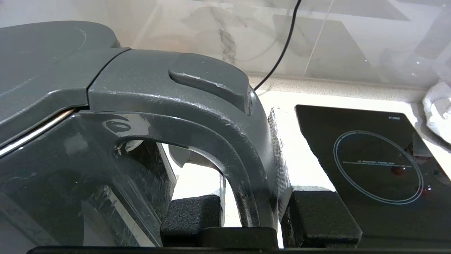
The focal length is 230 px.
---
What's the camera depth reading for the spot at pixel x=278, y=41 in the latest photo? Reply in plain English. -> Its depth is about 21.9 in.
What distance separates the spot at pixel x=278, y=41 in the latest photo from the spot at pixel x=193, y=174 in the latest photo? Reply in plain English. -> Straight line: 21.4 in.
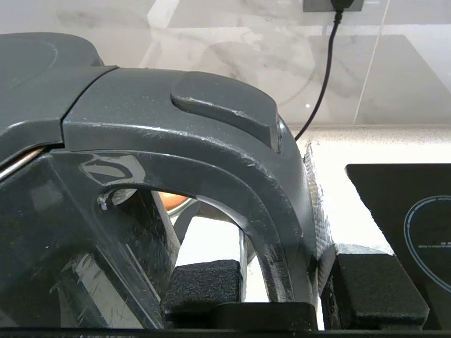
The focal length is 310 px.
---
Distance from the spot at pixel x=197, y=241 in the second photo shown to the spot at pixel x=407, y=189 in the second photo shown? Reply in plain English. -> It's about 21.5 in.
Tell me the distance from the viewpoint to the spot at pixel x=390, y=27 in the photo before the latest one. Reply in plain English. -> 20.5 in from the camera.
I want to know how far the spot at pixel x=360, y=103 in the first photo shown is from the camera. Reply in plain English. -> Maybe 25.1 in.
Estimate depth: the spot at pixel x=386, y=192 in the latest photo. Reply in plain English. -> It's 20.4 in away.
